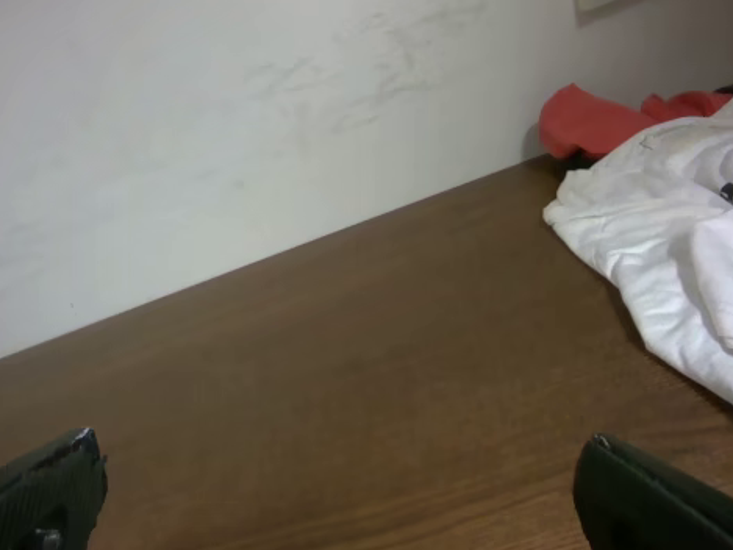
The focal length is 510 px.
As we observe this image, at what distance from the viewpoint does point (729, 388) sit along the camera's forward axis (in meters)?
0.28

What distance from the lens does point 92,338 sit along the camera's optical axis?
599 millimetres

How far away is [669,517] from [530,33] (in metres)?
0.60

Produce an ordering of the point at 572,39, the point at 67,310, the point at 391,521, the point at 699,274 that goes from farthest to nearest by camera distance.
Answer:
the point at 67,310, the point at 572,39, the point at 699,274, the point at 391,521

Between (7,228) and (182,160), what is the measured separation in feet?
0.75

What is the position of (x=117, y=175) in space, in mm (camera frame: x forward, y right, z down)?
(569, -287, -115)

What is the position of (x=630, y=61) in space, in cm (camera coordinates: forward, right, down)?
(60.2, 30.8, -24.9)

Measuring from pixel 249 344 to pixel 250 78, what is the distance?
291mm

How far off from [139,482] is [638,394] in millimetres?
337

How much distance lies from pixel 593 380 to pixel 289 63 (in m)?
0.43

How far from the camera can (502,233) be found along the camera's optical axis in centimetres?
49.2

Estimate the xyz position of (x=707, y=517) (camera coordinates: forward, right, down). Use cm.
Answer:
(6.6, 4.3, 3.1)

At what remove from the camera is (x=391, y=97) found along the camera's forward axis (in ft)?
1.90

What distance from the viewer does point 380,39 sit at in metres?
0.55

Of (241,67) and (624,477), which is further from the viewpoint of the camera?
(241,67)

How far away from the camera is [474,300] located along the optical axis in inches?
16.36

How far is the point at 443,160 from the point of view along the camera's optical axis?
0.62 metres

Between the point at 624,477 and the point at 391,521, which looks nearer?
the point at 624,477

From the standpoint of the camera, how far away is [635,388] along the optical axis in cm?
29.8

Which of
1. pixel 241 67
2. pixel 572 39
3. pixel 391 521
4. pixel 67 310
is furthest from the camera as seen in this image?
pixel 67 310

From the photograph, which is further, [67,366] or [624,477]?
[67,366]

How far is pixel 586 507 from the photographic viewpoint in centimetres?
9.4

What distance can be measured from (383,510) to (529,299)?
196mm
